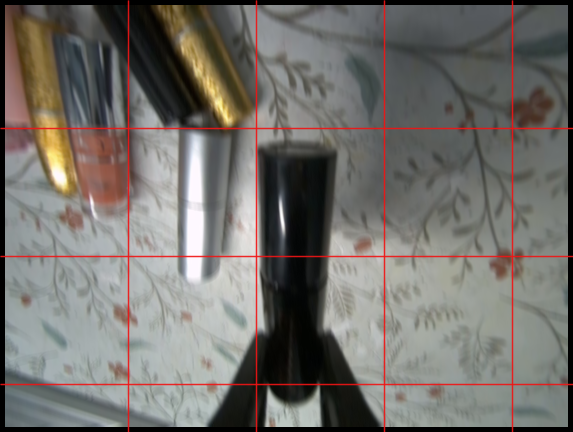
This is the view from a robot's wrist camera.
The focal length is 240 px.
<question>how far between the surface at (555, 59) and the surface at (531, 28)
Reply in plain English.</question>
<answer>I'd say 1.6 cm.</answer>
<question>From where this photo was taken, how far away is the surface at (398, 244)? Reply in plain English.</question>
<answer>Maybe 13.0 cm.</answer>
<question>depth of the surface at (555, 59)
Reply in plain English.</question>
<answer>9.1 cm.</answer>
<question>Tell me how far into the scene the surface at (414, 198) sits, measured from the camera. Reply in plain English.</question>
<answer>Its depth is about 12.0 cm.</answer>
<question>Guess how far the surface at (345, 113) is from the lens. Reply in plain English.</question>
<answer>Looks like 10.9 cm.</answer>
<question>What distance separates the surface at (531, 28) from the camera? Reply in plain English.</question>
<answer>The camera is 8.8 cm from the surface at (531, 28).</answer>
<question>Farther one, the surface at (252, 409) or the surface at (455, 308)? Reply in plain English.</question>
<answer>The surface at (455, 308) lies farther out.</answer>
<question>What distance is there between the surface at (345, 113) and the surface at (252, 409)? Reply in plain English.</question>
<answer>My estimate is 10.9 cm.</answer>
